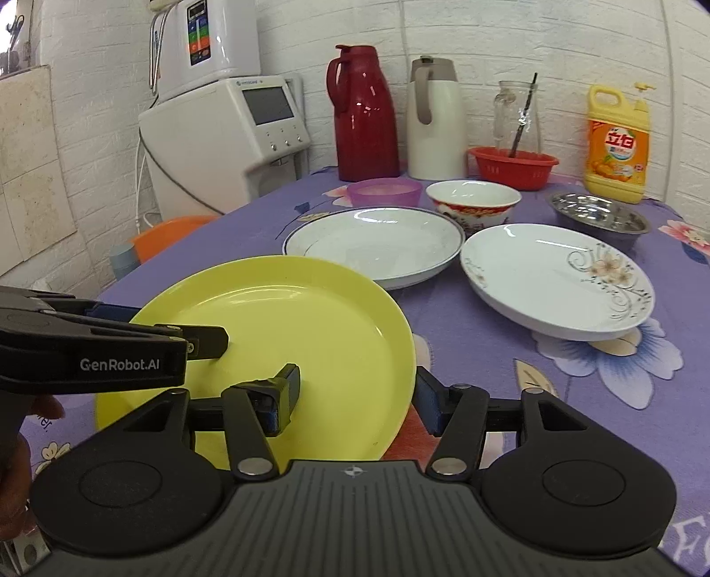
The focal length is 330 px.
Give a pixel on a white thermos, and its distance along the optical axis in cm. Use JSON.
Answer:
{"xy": [435, 119], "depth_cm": 56.4}

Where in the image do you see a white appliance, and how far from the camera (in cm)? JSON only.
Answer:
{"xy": [226, 137], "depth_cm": 66.9}

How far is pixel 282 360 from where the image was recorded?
169 mm

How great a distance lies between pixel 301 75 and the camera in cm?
75.7

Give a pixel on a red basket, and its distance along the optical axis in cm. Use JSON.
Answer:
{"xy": [512, 166], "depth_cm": 52.3}

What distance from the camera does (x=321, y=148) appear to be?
0.855m

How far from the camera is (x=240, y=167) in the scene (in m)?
0.702

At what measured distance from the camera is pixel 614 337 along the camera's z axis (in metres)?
0.173

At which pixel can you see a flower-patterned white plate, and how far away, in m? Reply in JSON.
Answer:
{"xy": [554, 279], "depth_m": 0.275}

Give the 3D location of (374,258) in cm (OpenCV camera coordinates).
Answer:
(1.8, -3.2, 33.1)

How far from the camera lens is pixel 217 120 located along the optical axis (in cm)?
65.1

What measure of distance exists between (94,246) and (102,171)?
23.2cm

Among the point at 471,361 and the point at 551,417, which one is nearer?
the point at 551,417

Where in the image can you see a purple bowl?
[383,191]

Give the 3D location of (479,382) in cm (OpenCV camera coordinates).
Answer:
(7.6, 5.7, 19.1)

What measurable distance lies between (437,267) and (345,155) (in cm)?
50.0

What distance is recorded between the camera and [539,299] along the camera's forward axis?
0.256 metres

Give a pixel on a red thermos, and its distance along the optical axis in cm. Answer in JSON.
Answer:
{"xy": [362, 116], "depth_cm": 61.8}

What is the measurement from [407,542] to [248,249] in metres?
0.398

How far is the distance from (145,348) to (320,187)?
22.81 inches

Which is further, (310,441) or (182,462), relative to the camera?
(310,441)

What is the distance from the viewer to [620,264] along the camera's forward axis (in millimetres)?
247

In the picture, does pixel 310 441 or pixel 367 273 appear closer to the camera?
pixel 310 441
